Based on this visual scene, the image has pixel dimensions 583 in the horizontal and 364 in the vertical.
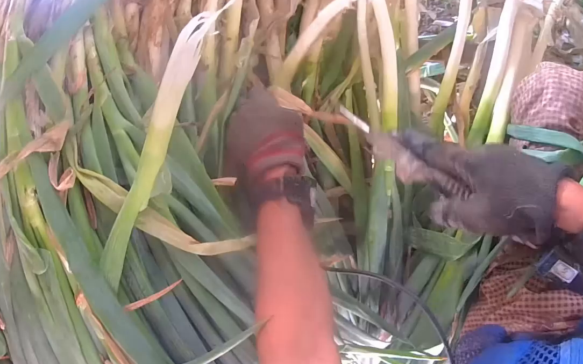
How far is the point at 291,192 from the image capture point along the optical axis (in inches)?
13.85

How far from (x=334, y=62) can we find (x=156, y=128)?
13.29 inches

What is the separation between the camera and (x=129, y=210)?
28.4cm

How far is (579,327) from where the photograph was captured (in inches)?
8.76

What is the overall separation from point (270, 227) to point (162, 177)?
0.12 m

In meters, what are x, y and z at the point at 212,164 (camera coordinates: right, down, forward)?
(-0.106, -0.025, 0.435)

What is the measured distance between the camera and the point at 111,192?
0.950ft

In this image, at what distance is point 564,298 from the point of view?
0.24 meters

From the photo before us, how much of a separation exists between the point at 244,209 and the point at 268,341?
0.22 m

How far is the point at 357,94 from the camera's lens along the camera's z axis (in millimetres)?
524

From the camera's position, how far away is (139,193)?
285 millimetres

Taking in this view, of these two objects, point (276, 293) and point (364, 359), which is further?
point (364, 359)

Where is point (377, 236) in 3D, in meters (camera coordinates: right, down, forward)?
(0.120, 0.077, 0.448)

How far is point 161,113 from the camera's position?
0.28 metres

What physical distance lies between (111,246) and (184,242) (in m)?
0.08

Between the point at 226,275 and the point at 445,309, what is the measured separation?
294 millimetres

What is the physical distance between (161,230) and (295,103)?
0.786 ft

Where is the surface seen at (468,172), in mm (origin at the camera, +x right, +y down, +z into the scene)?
(152, -10, 256)

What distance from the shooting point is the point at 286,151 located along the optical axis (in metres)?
0.36
